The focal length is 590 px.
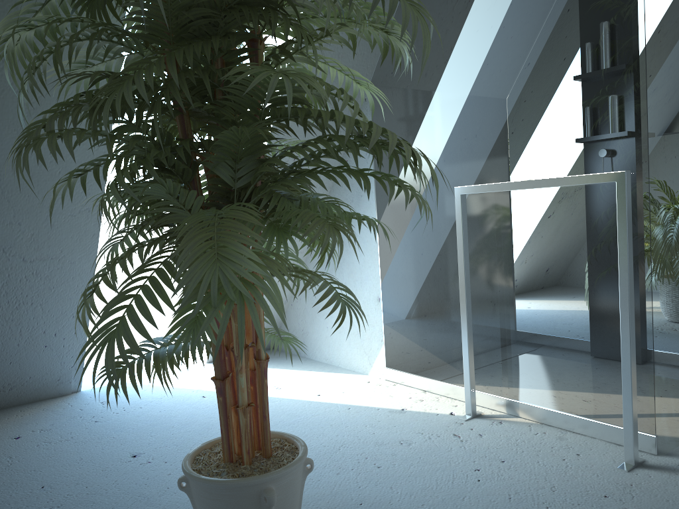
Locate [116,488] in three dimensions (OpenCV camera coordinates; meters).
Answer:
(-0.68, 0.72, 1.80)

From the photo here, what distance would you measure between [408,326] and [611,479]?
1101 millimetres

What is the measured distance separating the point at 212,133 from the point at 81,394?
2118 millimetres

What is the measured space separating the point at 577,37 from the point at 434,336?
4.12 feet

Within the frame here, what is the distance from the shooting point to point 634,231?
1774 millimetres

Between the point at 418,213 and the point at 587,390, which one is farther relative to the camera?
the point at 418,213

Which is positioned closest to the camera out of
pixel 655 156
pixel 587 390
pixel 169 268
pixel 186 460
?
pixel 169 268

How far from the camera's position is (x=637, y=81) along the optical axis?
67.9 inches

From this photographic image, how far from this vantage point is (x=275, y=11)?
3.72 feet

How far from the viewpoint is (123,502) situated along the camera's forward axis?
1.70 metres

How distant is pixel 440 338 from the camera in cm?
245

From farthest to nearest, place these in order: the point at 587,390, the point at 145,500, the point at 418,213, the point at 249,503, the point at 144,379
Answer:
the point at 144,379, the point at 418,213, the point at 587,390, the point at 145,500, the point at 249,503

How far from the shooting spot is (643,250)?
69.2 inches

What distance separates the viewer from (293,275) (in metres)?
1.28

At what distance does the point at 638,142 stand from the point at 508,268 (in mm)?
624

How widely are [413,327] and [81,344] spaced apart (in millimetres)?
1516

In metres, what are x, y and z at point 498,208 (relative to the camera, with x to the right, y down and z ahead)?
(0.58, -0.17, 2.16)

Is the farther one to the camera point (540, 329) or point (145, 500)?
point (540, 329)

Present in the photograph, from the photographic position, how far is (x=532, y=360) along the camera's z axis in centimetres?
211

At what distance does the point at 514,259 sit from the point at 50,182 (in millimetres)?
1706

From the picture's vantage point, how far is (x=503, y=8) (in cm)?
206

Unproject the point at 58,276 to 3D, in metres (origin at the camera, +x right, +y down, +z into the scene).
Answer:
(-1.15, 0.09, 2.40)

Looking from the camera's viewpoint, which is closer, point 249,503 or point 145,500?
point 249,503
